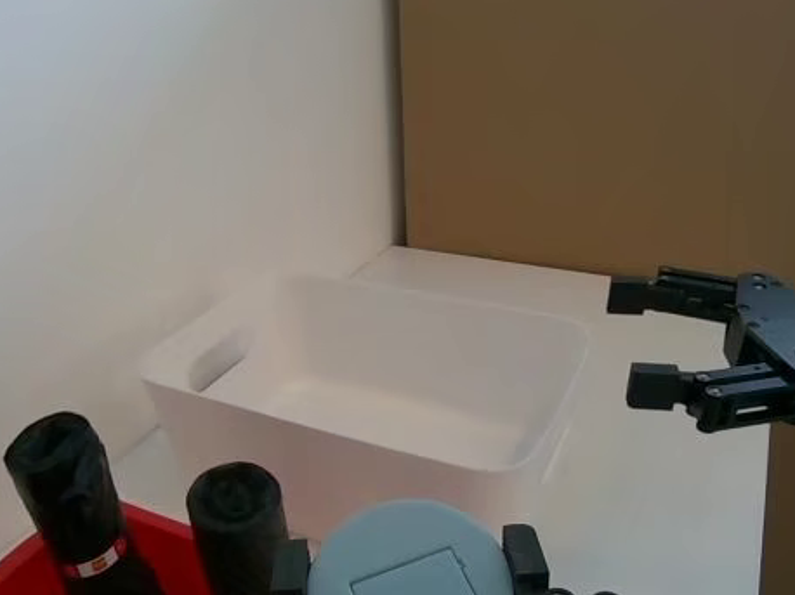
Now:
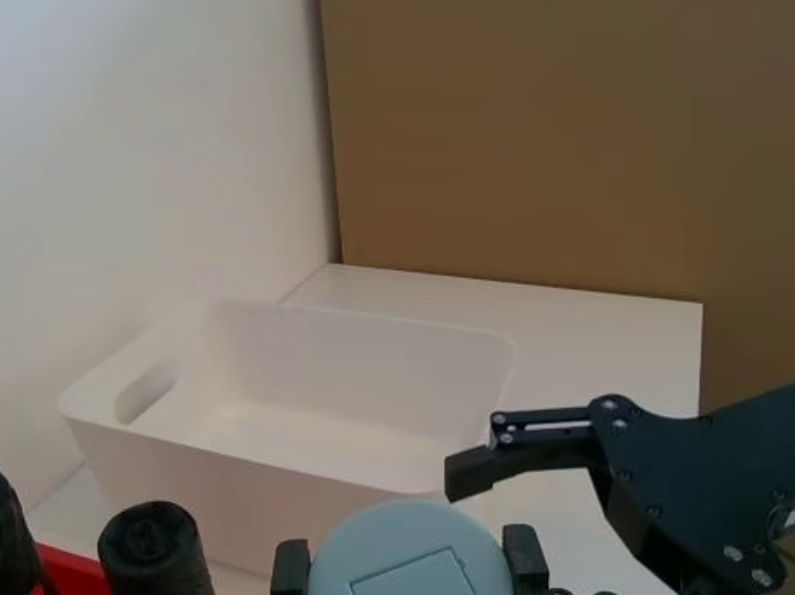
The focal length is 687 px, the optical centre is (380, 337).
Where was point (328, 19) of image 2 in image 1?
out of view
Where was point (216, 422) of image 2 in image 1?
[282, 394]
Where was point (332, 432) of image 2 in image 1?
[396, 410]
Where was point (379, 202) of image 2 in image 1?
[448, 184]
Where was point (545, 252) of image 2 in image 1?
[616, 241]
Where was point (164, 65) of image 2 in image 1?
[247, 41]
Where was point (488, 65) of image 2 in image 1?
[568, 47]
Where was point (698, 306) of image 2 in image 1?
hidden
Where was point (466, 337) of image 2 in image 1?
[537, 321]
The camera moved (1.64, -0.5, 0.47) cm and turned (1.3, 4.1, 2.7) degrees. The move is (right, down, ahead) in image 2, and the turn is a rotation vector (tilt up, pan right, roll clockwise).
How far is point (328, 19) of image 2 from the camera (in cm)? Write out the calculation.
In image 1: out of view, so can't triangulate
Estimated depth ≈ 81.8 cm
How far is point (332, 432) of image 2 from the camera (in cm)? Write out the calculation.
In image 1: (396, 410)
Lens distortion: small
Without the rotation = (396, 410) rotated by (-1.3, -4.1, -2.7) degrees = (351, 426)
Parallax in x = 351 - 332 = 19 px
Pixels from centre = 351 - 380 = -29 px
Depth = (focal length · move right - pixels from centre · move ahead) / parallax = (687 · 1.64 - (-29) · 0.47) / 19 = (1126.68 - (-13.63)) / 19 = 1140.31 / 19 = 60.0 cm
